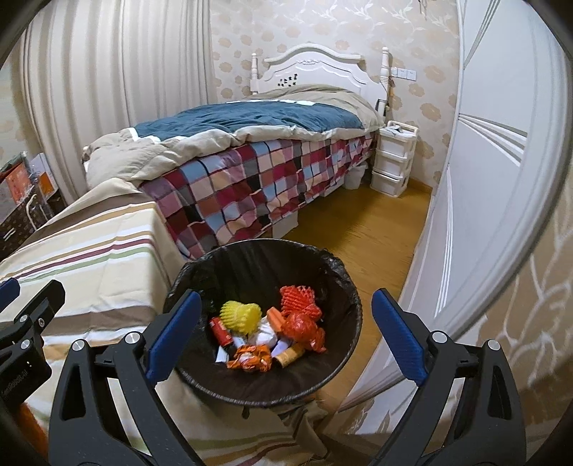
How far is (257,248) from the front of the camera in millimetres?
381

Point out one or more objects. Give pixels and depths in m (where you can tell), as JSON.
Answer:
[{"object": "yellow foam net", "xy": [240, 315]}, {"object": "black-lined trash bin", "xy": [322, 265], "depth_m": 0.347}, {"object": "white wardrobe", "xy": [483, 180]}]

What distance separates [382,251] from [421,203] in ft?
2.609

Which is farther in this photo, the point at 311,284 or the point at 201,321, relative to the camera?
the point at 311,284

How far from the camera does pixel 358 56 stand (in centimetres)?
141.8

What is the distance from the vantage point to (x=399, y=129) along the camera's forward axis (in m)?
1.463

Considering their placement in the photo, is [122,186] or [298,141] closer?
[122,186]

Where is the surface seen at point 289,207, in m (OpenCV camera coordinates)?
(0.011, -0.108, 0.980)

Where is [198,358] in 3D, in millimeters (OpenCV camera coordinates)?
(-123, 175, 252)

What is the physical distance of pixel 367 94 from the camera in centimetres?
158.5

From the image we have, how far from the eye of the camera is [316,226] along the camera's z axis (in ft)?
4.458

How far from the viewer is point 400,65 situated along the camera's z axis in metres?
1.292

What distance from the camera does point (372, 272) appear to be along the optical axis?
3.481ft

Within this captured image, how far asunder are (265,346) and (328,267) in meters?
0.158

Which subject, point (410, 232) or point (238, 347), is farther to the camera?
point (410, 232)

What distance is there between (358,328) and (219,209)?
0.552 metres

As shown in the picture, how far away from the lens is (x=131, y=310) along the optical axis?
0.178m

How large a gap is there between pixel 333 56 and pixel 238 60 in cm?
123.3
